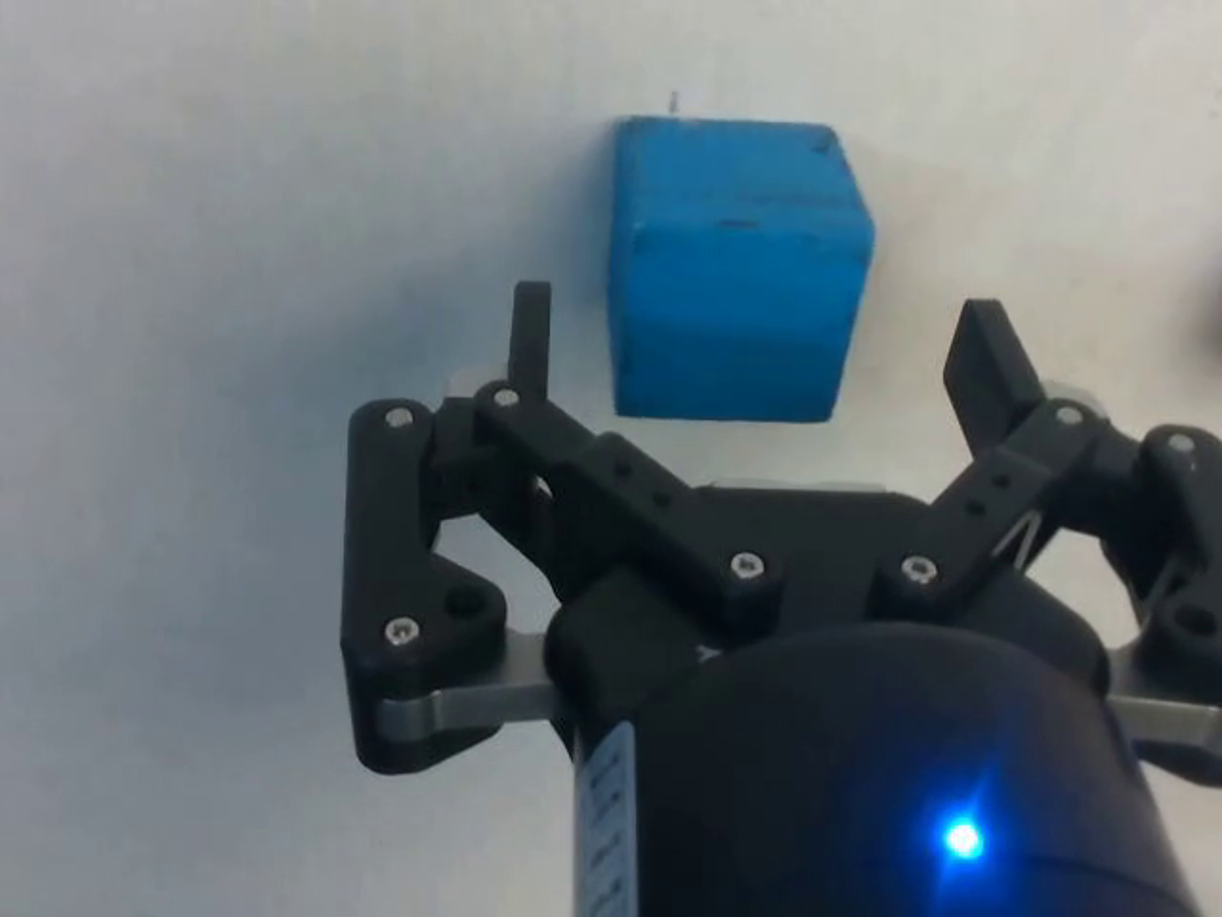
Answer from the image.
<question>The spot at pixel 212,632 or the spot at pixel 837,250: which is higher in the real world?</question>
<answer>spot at pixel 837,250</answer>
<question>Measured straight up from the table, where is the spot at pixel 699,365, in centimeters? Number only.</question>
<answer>5.2</answer>
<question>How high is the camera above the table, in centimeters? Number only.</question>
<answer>25.3</answer>
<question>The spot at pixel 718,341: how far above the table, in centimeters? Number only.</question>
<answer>5.2</answer>
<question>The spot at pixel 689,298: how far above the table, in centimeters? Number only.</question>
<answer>5.2</answer>
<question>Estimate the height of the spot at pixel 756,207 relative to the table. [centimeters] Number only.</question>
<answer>4.2</answer>
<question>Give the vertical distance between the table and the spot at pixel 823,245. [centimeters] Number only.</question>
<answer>5.2</answer>
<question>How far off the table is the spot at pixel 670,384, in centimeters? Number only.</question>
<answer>5.2</answer>
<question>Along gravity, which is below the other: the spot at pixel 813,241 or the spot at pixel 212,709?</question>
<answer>spot at pixel 212,709</answer>
